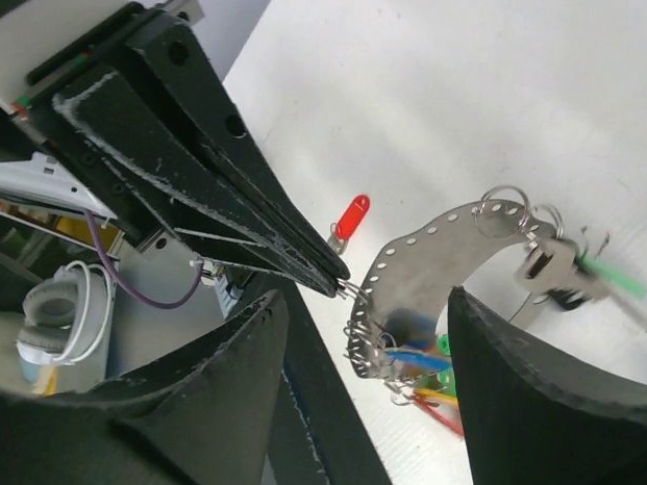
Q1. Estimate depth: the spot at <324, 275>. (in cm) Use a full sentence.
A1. In camera coordinates, the spot at <324, 275> has a depth of 19.1 cm.

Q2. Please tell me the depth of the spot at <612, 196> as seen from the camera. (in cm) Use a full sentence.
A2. The distance between the lens and the spot at <612, 196> is 26.4 cm.

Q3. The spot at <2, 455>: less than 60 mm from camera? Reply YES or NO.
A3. YES

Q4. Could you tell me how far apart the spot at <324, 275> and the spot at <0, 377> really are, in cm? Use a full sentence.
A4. Measured in 3D, the distance from the spot at <324, 275> to the spot at <0, 377> is 297.4 cm.

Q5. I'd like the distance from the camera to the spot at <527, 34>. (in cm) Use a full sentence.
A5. The distance from the camera to the spot at <527, 34> is 33.6 cm.

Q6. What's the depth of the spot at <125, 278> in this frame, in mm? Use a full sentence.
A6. The spot at <125, 278> appears at a camera distance of 851 mm.

